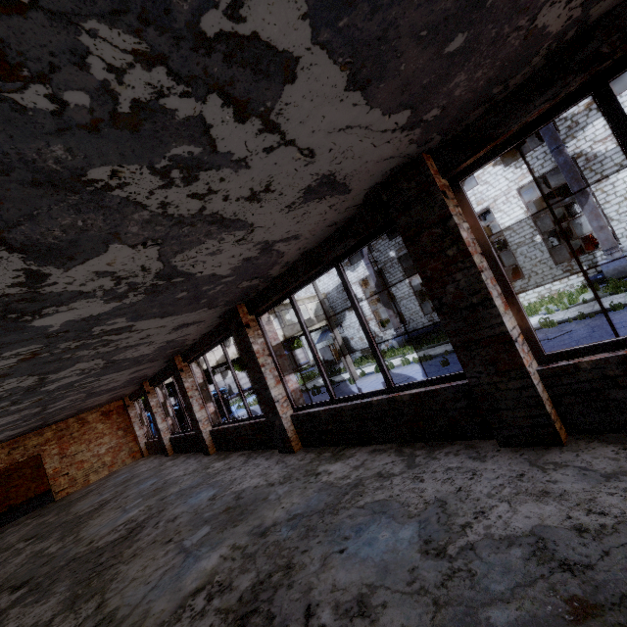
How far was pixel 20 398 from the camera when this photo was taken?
6609 mm

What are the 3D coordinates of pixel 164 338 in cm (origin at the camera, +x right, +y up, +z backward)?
(-321, -54, -674)

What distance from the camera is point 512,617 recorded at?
1.72 meters

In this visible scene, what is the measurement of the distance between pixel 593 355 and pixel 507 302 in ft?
2.77

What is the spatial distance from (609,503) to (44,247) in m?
4.38

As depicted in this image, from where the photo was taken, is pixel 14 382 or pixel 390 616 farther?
pixel 14 382

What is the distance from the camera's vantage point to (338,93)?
200 cm

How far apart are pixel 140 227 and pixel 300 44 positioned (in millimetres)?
1754

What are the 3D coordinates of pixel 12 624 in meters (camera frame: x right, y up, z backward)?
(-3.93, -4.06, -4.09)

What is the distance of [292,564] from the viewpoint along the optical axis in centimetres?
293

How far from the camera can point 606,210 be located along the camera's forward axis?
53.9ft

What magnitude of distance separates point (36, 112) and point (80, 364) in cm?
594

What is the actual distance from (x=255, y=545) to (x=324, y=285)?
28.6 metres

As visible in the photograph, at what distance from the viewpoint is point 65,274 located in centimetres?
273

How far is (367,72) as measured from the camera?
6.35ft

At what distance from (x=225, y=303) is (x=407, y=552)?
4740 millimetres

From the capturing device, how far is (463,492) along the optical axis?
115 inches

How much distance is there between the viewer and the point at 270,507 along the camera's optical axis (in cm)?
428

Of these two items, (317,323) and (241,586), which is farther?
(317,323)

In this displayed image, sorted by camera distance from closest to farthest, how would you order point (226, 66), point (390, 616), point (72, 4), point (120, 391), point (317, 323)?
point (72, 4)
point (226, 66)
point (390, 616)
point (120, 391)
point (317, 323)

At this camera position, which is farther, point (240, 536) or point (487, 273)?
point (240, 536)

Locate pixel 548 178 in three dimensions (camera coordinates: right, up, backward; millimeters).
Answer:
(23845, 13690, -31859)

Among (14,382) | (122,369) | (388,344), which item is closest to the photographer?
(14,382)
